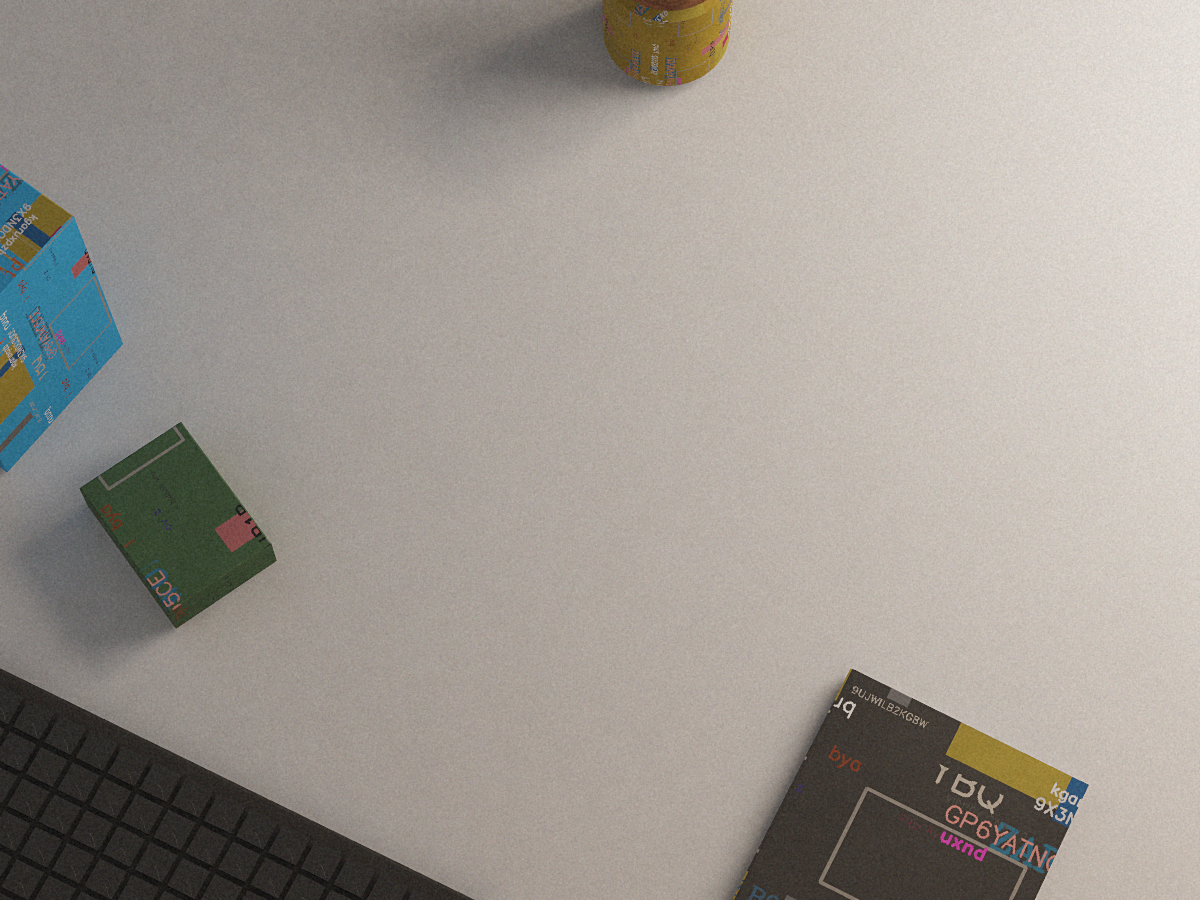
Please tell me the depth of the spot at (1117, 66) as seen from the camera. 1.64 metres
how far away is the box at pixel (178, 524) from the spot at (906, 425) 0.40 metres
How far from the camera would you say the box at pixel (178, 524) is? 1.50 metres
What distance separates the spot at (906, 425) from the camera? 1.55 metres
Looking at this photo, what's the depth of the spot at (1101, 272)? 1.59 metres
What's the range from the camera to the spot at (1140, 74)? 1.64 metres
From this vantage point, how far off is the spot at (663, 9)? 1.56 metres
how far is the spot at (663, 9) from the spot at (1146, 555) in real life 0.40 metres
